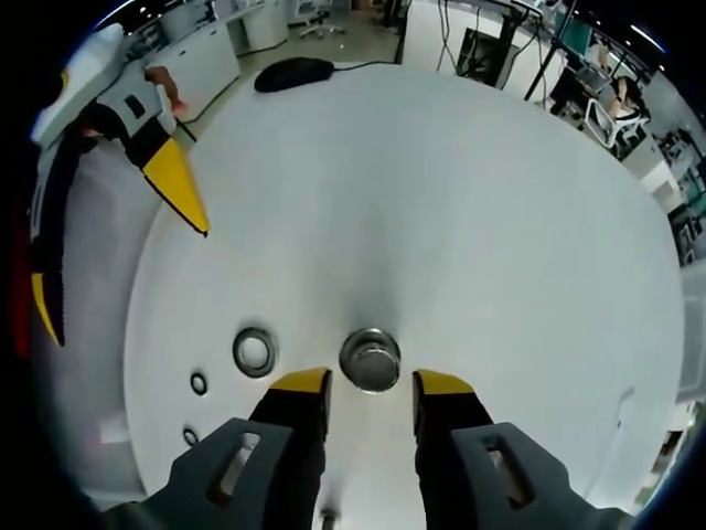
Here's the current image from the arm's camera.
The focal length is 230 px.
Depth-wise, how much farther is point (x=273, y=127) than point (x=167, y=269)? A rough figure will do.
5 cm

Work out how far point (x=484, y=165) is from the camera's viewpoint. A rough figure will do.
18 cm

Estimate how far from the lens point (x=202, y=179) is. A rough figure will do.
19 cm

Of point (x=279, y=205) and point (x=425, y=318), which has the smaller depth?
point (x=425, y=318)

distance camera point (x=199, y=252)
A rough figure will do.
16 cm

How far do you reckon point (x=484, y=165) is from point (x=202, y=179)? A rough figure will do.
28 cm

